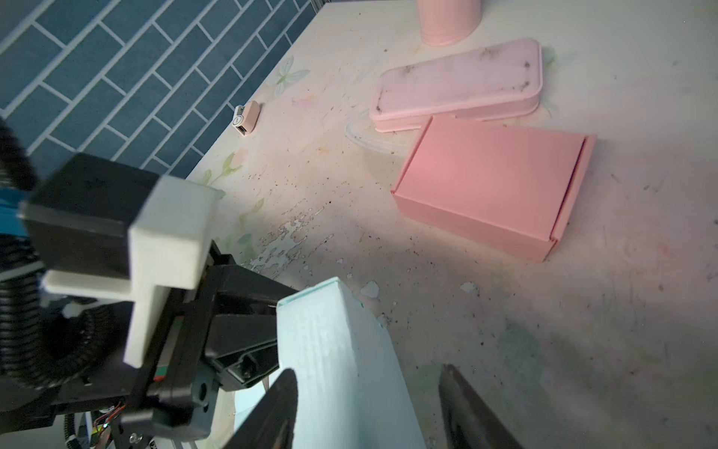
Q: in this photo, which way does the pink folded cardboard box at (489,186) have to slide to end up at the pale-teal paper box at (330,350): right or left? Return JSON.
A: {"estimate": "left"}
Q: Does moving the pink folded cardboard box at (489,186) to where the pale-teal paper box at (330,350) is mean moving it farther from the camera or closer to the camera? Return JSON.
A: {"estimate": "closer"}
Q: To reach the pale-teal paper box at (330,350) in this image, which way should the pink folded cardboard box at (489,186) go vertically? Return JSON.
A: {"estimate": "down"}
